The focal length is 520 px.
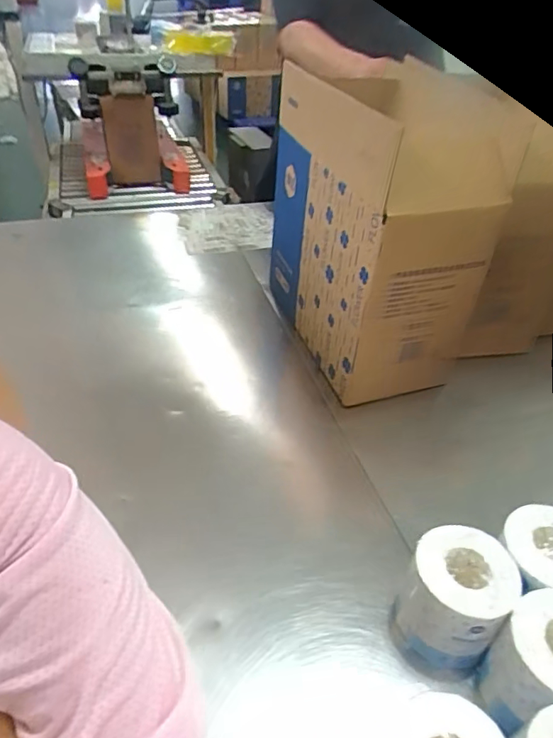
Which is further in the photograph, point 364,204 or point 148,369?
point 148,369

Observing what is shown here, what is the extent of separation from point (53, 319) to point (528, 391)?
0.862 meters

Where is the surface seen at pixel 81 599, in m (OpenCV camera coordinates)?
(-0.089, 0.106, 0.238)

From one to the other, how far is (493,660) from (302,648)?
0.190 m

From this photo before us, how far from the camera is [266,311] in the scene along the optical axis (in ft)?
3.485

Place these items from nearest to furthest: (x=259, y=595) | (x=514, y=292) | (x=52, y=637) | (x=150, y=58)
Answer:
(x=52, y=637)
(x=259, y=595)
(x=514, y=292)
(x=150, y=58)

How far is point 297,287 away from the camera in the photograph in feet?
3.136

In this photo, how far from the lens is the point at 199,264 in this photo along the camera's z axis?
1263 millimetres

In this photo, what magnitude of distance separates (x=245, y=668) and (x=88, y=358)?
1.982ft

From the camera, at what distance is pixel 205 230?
1364mm

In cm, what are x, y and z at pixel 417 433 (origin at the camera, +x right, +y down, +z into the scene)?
(23.1, 10.6, 84.6)

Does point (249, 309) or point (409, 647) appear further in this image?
point (249, 309)

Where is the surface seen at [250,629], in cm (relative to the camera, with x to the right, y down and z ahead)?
(-2.9, 28.8, 57.4)

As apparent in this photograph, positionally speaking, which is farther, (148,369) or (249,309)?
(249,309)

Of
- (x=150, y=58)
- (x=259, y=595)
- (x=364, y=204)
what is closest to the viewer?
(x=259, y=595)

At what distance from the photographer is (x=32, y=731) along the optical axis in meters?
0.236

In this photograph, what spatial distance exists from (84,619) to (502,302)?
0.865 meters

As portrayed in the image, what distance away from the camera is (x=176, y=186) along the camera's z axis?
2120 millimetres

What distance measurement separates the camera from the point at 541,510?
55.9 cm

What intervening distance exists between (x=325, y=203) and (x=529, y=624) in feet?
1.955

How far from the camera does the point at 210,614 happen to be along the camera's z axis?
0.596 metres

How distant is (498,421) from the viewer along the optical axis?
2.867 feet

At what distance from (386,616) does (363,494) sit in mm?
177
